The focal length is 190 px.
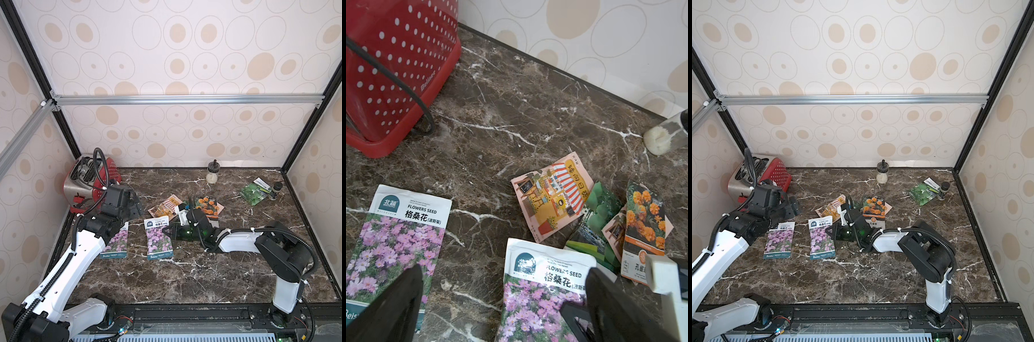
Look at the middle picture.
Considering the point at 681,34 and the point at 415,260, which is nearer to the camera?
the point at 415,260

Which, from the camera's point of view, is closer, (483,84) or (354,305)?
(354,305)

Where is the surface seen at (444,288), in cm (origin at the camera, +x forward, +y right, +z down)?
(27.1, -10.6, 15.9)

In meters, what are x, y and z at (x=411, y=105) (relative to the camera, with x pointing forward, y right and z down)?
(0.289, -0.168, -0.096)

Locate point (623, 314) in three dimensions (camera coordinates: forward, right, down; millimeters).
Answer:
(70, 36, 47)

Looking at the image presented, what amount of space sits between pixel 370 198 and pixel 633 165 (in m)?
0.531

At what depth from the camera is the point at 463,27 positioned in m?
0.433

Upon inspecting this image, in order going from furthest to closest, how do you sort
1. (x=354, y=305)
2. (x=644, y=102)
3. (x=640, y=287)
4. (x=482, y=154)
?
(x=644, y=102)
(x=640, y=287)
(x=482, y=154)
(x=354, y=305)

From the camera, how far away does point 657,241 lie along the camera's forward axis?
0.415 m

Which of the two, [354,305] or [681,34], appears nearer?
[354,305]

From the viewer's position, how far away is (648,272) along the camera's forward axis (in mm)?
213

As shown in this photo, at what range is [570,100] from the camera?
1.538ft

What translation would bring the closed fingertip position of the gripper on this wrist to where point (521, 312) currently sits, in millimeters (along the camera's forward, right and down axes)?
(147, 13, 116)

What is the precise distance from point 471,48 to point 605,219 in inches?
17.33

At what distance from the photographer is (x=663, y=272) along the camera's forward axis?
20.1 cm

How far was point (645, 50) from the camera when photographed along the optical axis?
0.462 m

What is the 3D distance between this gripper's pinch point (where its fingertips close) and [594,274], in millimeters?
44

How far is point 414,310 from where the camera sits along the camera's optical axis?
84 millimetres

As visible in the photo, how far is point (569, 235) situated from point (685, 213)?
31.2 cm

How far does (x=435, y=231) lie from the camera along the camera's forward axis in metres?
0.280

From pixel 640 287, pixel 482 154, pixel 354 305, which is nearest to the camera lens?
pixel 354 305

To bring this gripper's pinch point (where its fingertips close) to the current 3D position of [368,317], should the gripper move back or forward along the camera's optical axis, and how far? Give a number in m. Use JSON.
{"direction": "back", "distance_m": 0.034}

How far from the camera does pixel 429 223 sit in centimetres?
27.9

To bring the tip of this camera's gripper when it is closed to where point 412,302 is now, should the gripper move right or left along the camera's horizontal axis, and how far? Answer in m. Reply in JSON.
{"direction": "left", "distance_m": 0.039}

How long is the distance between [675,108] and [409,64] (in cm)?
68.0

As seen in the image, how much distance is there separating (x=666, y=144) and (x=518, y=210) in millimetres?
377

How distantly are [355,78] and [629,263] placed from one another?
18.86 inches
